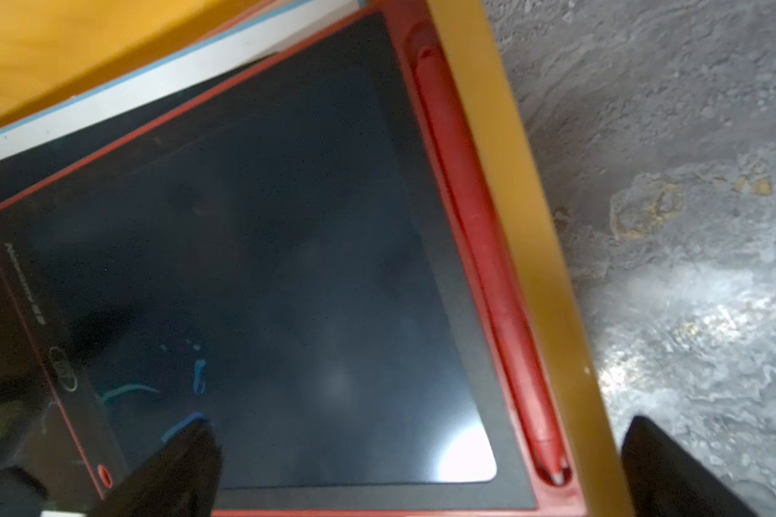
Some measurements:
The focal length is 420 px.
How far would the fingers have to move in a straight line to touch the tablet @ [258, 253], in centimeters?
Approximately 8.0 centimeters
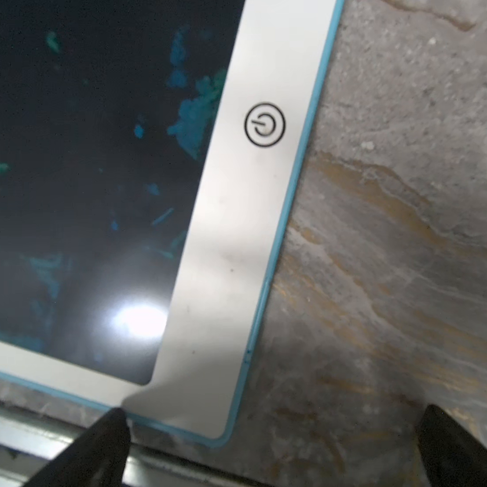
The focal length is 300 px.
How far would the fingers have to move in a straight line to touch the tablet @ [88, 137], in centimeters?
Approximately 10.9 centimeters
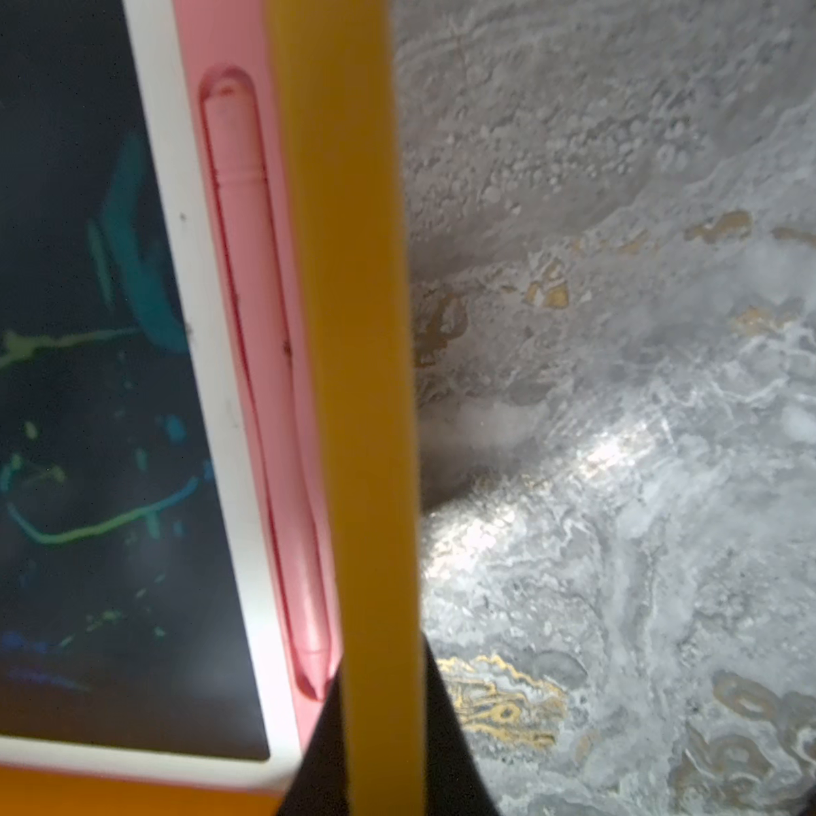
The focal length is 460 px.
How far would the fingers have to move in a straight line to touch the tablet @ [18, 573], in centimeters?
Approximately 9.2 centimeters
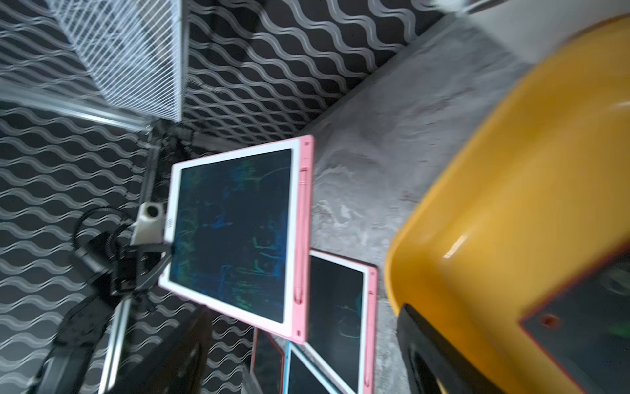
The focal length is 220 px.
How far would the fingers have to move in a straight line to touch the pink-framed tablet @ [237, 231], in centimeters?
Approximately 20.9 centimeters
